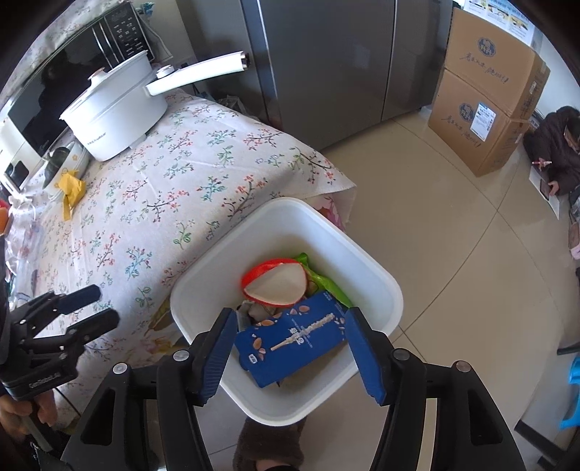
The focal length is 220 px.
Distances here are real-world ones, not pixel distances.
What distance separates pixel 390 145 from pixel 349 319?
771 millimetres

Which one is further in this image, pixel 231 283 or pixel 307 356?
pixel 231 283

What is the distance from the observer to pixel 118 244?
237 millimetres

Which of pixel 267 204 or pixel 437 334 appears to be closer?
pixel 267 204

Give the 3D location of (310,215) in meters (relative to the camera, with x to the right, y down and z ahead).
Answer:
(0.024, -0.050, 0.279)

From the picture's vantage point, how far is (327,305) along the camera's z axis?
0.357 metres

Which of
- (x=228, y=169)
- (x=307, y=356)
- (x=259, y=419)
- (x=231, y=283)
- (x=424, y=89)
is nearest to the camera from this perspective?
(x=259, y=419)

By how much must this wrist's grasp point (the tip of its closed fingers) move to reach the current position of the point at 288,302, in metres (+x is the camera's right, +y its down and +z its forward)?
(-0.007, 0.046, 0.254)

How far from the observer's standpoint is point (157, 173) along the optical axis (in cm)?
28.2

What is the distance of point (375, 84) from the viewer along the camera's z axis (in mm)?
492

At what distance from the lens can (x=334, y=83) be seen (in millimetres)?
428

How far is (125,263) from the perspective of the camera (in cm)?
22.2

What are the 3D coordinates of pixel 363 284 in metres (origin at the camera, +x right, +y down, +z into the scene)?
(0.094, 0.039, 0.283)

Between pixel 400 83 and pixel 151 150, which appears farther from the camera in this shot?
pixel 400 83

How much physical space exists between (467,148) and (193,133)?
0.893m

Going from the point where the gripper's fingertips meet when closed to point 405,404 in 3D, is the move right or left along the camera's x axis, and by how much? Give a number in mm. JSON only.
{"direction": "right", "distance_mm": 33}

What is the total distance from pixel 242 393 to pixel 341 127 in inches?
26.56

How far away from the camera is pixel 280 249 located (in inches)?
14.86

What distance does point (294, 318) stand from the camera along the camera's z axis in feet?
1.099

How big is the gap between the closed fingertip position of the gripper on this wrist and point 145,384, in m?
0.090

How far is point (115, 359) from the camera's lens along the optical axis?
0.696ft

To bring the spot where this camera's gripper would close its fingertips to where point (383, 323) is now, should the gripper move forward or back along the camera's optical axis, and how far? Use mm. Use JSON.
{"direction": "forward", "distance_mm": 101}

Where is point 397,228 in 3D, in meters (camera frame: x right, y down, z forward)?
(0.282, -0.069, 0.543)

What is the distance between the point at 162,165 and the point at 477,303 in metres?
0.773

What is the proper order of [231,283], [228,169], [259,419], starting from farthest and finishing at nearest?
[231,283]
[228,169]
[259,419]

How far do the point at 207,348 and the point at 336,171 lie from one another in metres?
0.275

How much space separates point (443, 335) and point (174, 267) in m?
0.570
